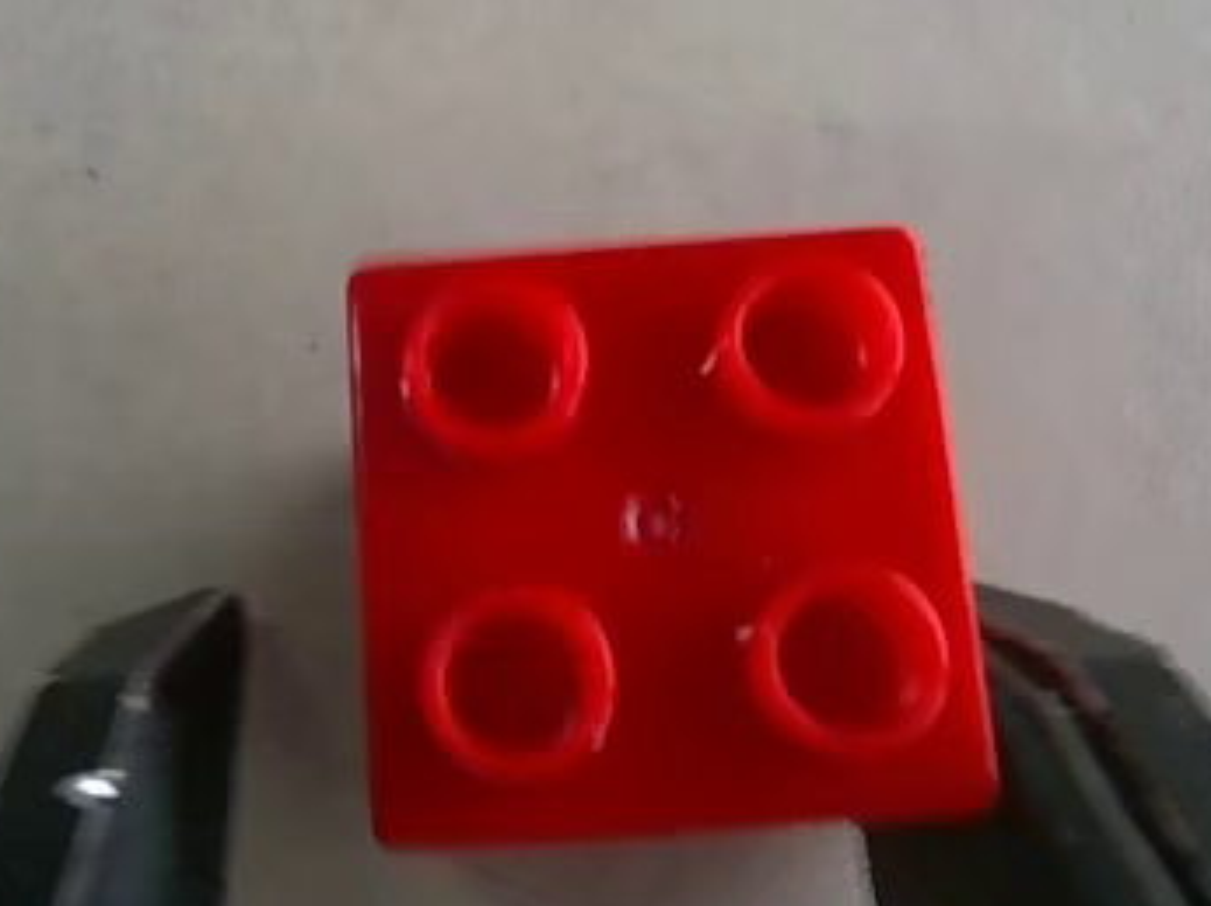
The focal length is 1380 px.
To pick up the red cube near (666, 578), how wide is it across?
About 0.03 metres.
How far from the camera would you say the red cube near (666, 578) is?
Roughly 0.07 metres from the viewpoint.
